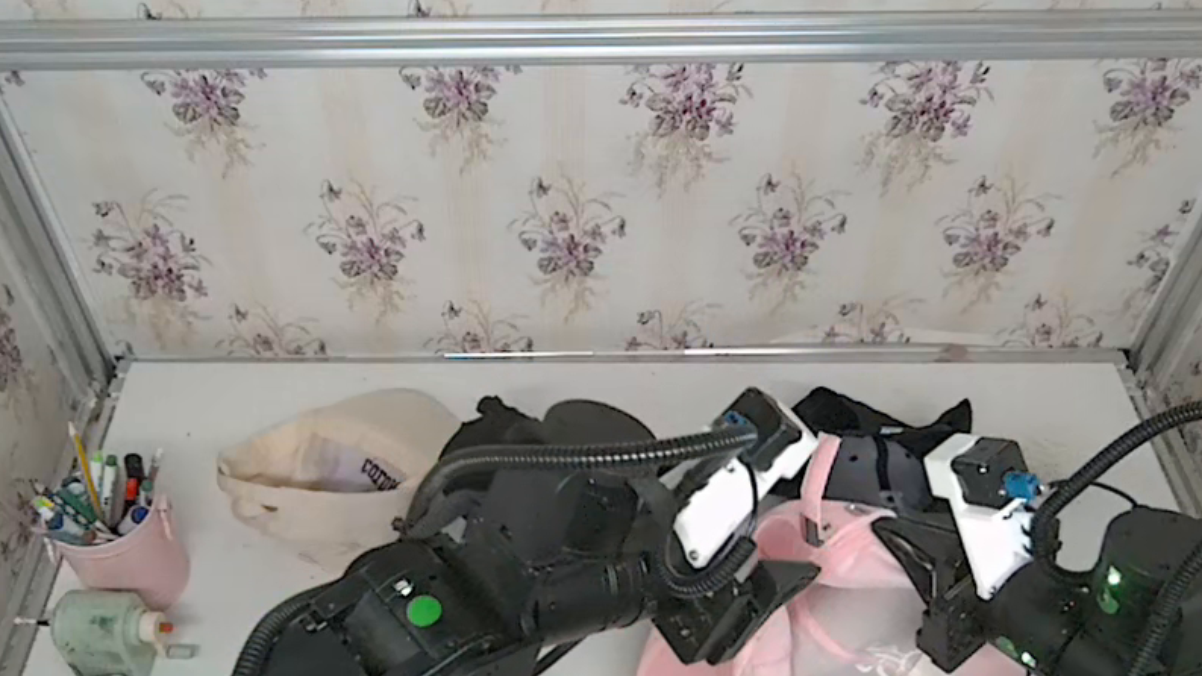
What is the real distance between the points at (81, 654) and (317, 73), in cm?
56.2
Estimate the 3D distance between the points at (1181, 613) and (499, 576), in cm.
33.0
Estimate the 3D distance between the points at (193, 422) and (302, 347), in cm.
15.2
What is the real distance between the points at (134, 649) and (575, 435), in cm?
61.4
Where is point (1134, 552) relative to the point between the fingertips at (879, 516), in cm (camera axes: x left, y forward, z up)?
-8.1, -18.3, -1.0
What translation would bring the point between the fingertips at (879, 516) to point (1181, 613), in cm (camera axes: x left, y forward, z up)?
-9.4, -20.4, -3.8
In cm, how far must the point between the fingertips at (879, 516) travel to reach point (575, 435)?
32.0
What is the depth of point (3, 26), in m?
0.95
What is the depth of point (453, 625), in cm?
47.9
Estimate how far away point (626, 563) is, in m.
0.56
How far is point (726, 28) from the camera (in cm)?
100.0
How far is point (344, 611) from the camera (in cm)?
48.6
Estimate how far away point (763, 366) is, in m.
1.28
